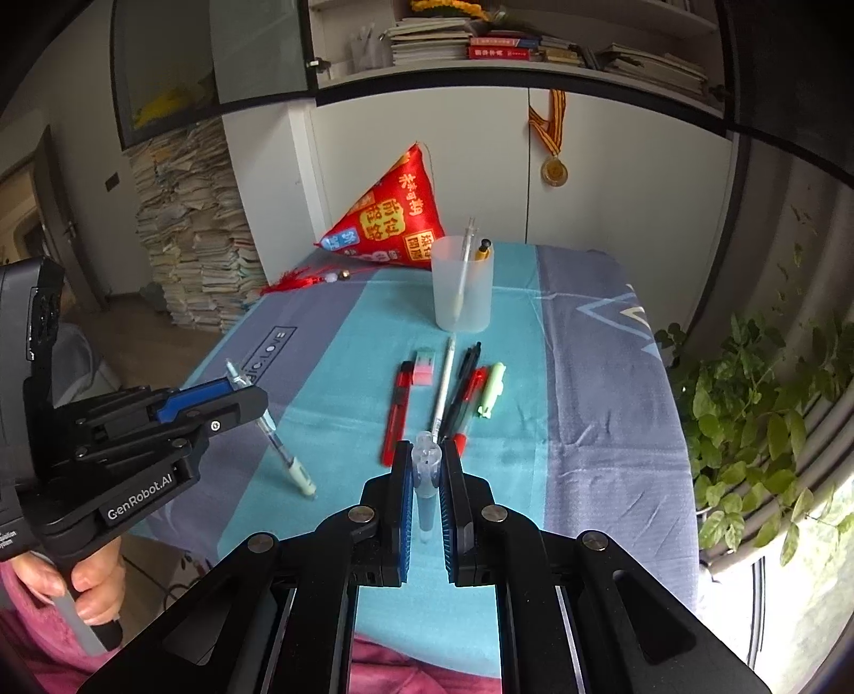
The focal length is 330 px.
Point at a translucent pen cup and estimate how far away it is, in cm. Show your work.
Position in the image: (460, 285)
Edge pixels: (433, 283), (492, 285)
Apparent size = √((492 - 433)² + (285 - 283)²) = 59 px
Real size ≈ 6.4 cm
Distance = focal length · real size / apparent size = 330 · 6.4 / 59 = 35.8 cm
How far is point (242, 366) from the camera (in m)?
0.369
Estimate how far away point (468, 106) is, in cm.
54.6
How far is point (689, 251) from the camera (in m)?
0.605
